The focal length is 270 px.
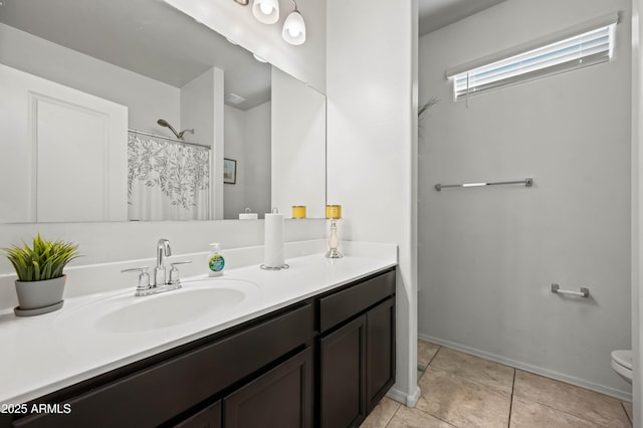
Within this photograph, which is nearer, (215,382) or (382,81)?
(215,382)

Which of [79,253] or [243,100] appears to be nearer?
[79,253]

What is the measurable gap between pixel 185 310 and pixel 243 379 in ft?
1.29

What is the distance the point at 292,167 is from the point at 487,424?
181cm

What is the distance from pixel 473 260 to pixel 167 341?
7.34ft

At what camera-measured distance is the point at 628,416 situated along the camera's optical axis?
58.4 inches

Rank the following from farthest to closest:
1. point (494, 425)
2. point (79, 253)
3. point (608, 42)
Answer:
point (608, 42)
point (494, 425)
point (79, 253)

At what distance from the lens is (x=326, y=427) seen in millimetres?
1078

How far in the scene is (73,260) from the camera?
93 centimetres

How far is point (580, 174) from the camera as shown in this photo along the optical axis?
177cm

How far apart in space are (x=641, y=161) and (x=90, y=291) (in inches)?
84.7

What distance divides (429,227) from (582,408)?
4.67 feet

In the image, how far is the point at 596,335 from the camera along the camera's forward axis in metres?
1.71

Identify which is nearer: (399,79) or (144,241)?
(144,241)

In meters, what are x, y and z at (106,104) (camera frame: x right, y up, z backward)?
(-0.79, 0.40, -1.00)

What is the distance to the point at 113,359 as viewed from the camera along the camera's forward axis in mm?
530

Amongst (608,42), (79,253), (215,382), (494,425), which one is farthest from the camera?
(608,42)

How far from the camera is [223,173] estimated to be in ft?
4.50

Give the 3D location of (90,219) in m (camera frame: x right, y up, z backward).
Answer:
(-0.83, -0.02, -0.97)

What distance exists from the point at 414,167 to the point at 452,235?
98 centimetres

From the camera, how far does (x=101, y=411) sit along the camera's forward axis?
1.68 ft

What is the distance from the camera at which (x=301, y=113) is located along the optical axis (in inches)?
72.4

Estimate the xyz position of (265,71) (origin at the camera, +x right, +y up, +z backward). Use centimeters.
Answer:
(-33, 83, -158)
